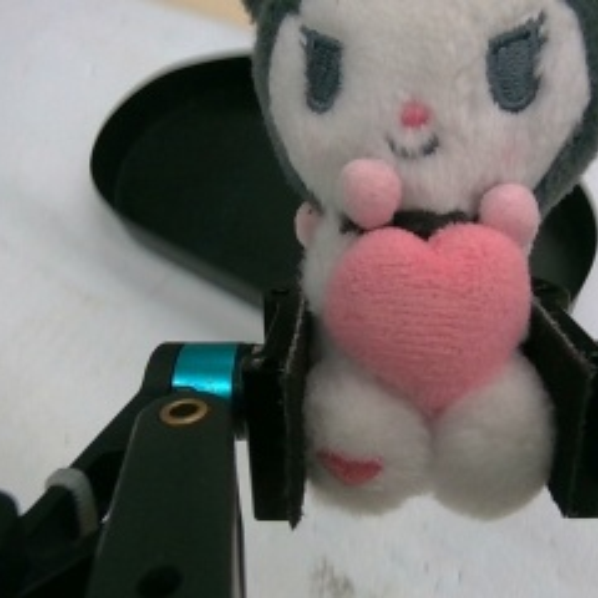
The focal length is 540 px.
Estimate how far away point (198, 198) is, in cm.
33.3
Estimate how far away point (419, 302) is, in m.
0.07
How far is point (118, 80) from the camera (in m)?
0.41
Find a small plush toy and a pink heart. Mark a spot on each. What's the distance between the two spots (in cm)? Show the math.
Small plush toy: pixel (437, 98), depth ≈ 7.4 cm
Pink heart: pixel (424, 315), depth ≈ 7.4 cm
Offset in the image plane ≈ 3.0 cm
Depth offset = 7.4 - 7.4 = 0.0 cm
Straight-line distance = √(offset in the image plane² + depth offset²) = √(3.0² + 0.0²) = 3.0 cm
